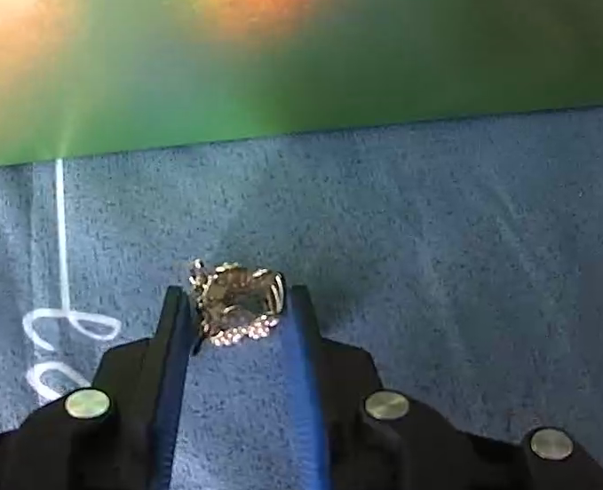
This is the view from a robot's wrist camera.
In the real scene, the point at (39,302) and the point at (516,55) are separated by 14.8 cm, point to point.
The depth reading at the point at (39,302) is 13.1 cm.
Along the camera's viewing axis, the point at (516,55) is 14.1 cm out.
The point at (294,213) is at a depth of 14.9 cm.
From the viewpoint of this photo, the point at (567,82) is 15.7 cm away.
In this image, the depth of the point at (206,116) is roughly 14.4 cm.
